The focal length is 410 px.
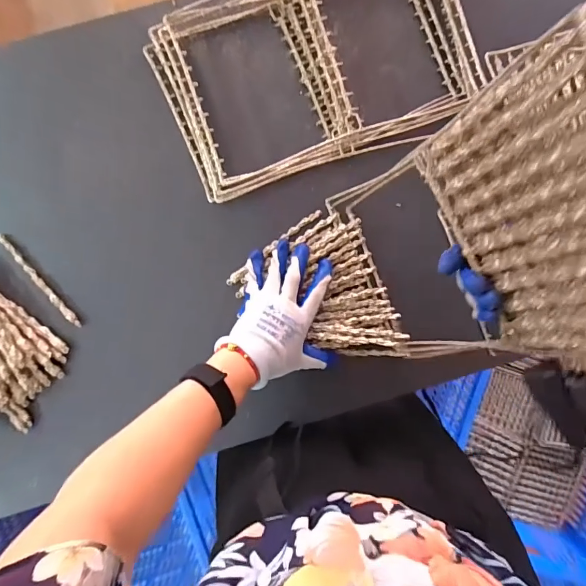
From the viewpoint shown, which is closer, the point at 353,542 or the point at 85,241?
the point at 353,542

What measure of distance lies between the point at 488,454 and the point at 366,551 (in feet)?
3.136

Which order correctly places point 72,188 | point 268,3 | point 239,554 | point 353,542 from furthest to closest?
point 72,188 > point 268,3 > point 239,554 > point 353,542

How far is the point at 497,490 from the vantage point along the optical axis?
1.053m

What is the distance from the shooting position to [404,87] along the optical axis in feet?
1.690

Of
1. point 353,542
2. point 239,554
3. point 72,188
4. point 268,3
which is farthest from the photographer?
point 72,188

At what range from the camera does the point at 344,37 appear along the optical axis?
0.510 meters

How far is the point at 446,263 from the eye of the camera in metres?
0.378

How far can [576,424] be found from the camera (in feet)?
1.059

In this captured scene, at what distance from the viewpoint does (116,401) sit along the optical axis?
23.68 inches

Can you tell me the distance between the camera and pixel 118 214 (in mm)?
569

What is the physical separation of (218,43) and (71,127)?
0.219 meters

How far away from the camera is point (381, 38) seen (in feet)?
1.671

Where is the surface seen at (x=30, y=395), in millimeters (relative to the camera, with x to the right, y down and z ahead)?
(-340, 130, 573)

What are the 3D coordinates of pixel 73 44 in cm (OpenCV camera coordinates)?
(-26.7, -30.7, 49.8)

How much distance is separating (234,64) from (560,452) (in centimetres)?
117.2

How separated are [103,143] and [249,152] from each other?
0.638 feet

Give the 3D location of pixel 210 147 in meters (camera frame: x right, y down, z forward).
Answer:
(-0.101, -0.182, 0.502)

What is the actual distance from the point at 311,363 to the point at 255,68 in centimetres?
39.3

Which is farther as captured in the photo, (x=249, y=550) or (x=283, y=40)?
(x=283, y=40)

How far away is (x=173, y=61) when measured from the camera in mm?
490

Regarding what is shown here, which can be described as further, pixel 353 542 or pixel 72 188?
pixel 72 188

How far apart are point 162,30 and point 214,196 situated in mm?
209
